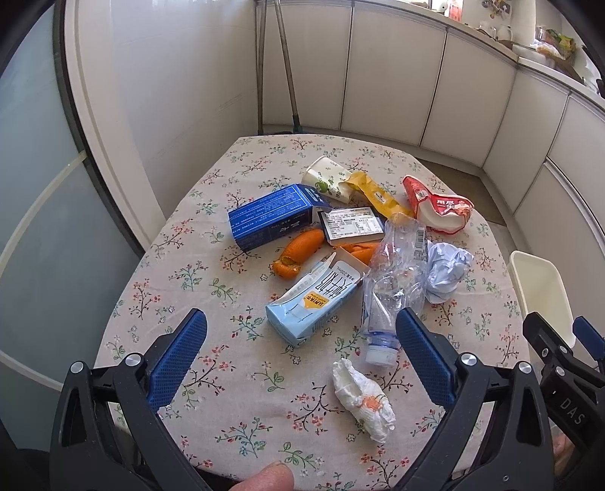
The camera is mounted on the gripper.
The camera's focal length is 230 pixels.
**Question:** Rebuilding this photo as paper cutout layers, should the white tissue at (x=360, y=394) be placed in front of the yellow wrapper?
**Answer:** yes

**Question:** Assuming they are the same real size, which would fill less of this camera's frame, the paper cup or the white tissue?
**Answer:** the paper cup

